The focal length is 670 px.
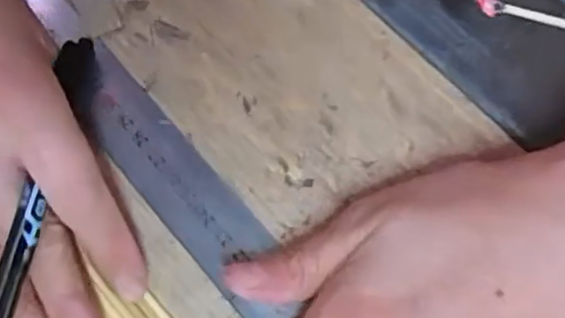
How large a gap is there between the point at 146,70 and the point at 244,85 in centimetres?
4.1

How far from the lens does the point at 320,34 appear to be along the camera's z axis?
0.924 feet

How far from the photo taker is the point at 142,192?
25.5cm

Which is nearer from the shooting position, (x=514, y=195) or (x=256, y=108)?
(x=514, y=195)

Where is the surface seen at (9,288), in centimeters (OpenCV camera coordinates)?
(-8.5, 4.1, 20.3)

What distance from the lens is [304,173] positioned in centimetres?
26.6

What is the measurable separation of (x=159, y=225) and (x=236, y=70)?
0.070 meters

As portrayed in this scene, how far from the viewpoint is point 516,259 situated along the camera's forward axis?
0.226 m

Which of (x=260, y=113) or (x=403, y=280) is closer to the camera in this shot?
(x=403, y=280)

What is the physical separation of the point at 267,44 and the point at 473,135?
88mm

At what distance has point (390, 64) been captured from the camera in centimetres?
28.1

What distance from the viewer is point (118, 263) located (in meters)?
0.228

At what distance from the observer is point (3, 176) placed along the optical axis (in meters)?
0.214

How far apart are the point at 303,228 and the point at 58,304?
94mm

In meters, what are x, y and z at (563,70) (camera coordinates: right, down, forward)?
(0.108, -0.036, 0.284)

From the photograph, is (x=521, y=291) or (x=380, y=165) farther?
(x=380, y=165)

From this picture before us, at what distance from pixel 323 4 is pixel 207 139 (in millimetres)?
77

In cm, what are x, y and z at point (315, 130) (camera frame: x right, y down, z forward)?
(1.2, -1.2, 27.2)

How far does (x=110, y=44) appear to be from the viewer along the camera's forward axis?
0.884 ft

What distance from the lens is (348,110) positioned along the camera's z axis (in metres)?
0.275

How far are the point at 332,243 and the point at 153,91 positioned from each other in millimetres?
92
